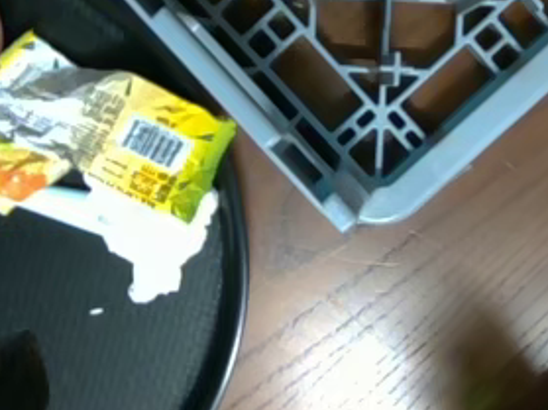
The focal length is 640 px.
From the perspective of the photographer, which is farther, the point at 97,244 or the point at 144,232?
the point at 97,244

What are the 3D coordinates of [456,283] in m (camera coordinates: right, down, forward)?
(0.103, 0.044, 0.351)

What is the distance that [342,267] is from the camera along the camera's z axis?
35.6 cm

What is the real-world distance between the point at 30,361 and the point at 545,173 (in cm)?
30.1

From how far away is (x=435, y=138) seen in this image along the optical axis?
313mm

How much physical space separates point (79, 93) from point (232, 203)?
90 mm

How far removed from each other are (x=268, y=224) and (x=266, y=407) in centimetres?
10.6

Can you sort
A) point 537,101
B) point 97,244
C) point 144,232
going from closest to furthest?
point 537,101 < point 144,232 < point 97,244

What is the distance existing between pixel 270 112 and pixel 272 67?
0.259 feet

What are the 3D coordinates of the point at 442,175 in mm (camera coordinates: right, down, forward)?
(84, -14, 309)

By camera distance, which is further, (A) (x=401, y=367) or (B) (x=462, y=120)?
(A) (x=401, y=367)

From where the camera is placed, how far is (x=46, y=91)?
0.32m

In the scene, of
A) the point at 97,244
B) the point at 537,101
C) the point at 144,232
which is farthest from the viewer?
the point at 97,244

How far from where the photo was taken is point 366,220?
319mm

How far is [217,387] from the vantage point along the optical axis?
1.163ft

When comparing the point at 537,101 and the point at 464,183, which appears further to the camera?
the point at 464,183

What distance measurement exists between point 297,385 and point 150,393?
81mm

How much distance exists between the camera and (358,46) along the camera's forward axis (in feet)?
1.07

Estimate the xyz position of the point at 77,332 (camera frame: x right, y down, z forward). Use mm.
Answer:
(-104, 68, 374)

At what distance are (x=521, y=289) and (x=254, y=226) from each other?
0.15 metres

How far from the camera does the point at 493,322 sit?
0.35 m

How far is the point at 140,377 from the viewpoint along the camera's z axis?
14.77 inches

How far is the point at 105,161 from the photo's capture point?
309mm
